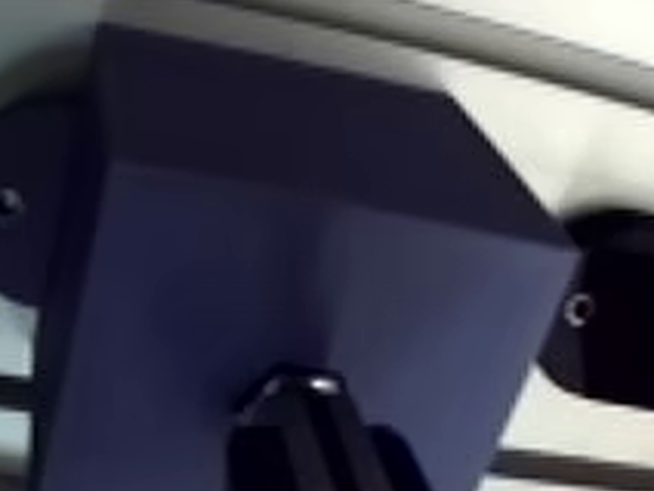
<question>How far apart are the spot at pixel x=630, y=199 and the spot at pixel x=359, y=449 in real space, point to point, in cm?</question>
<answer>Approximately 13.0 cm.</answer>
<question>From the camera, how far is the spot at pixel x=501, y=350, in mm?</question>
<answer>Its depth is about 190 mm.</answer>
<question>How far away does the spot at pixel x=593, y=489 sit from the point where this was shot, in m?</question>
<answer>That's 0.304 m.</answer>
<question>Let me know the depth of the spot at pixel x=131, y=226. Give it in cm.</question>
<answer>Depth: 16.8 cm.</answer>
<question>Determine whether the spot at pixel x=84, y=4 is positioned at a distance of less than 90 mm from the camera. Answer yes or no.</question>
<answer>No</answer>
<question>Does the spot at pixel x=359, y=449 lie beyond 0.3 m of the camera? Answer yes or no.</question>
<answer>No</answer>
